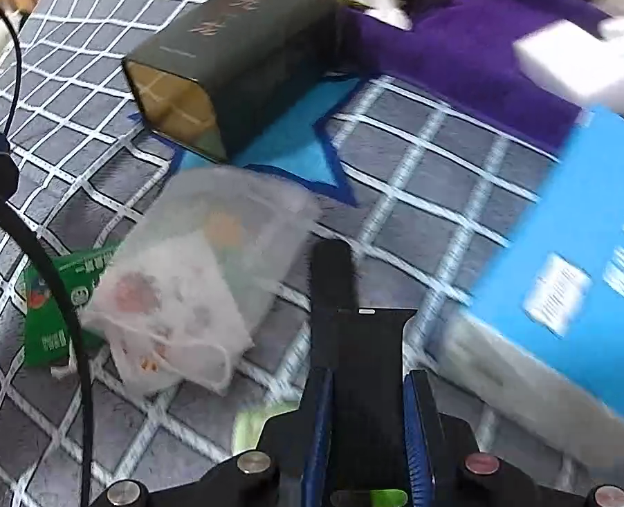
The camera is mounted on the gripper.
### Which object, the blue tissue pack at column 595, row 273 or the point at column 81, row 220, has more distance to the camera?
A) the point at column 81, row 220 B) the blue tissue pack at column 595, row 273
A

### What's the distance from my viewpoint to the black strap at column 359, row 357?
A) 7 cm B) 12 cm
B

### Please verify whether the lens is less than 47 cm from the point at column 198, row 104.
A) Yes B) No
A

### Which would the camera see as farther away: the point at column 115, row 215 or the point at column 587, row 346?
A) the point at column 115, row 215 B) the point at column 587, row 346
A

